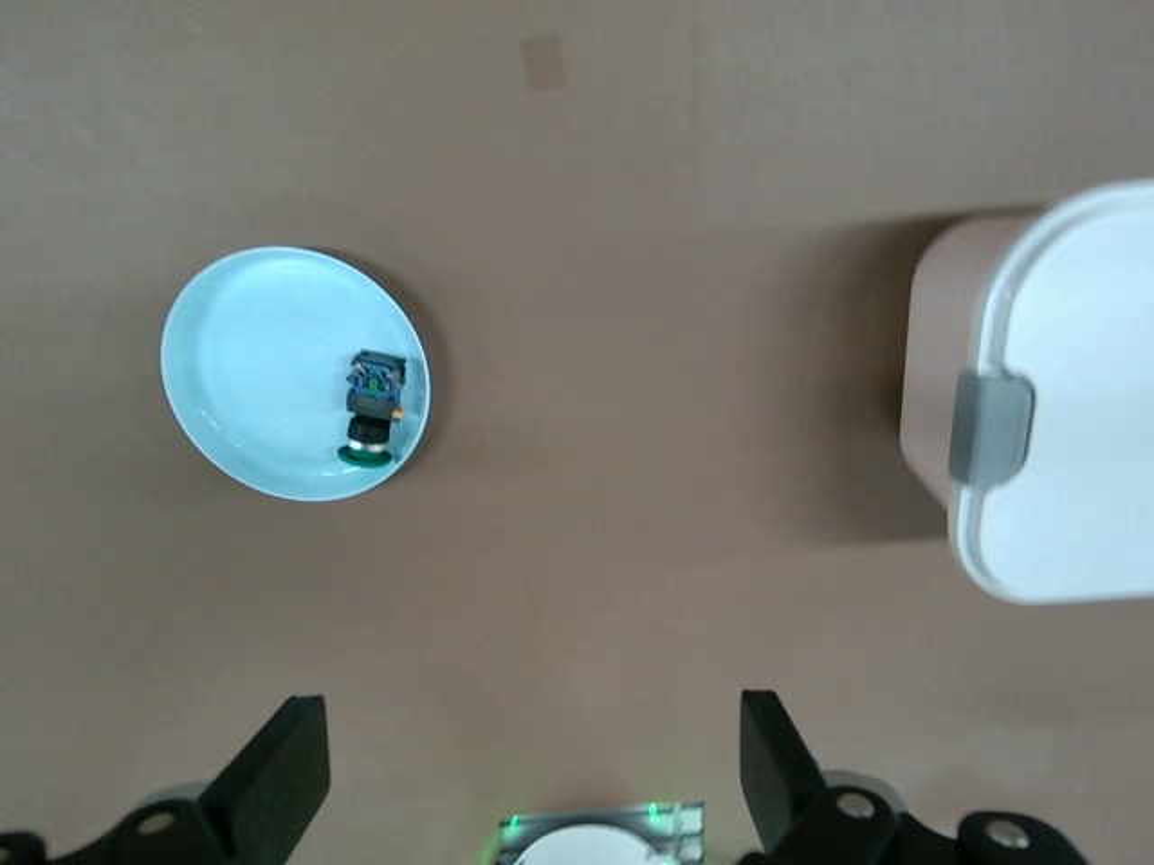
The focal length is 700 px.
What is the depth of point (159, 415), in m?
0.512
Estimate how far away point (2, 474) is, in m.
0.526
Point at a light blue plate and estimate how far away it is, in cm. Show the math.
Pixel: (265, 328)
Opposite edges: (172, 312), (420, 436)
Apparent size = sqrt((420 - 172)^2 + (436 - 312)^2) = 277 px
Real size ≈ 18.5 cm
Distance from the camera = focal length * real size / apparent size = 700 * 18.5 / 277 = 46.8 cm
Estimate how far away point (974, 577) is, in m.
0.407
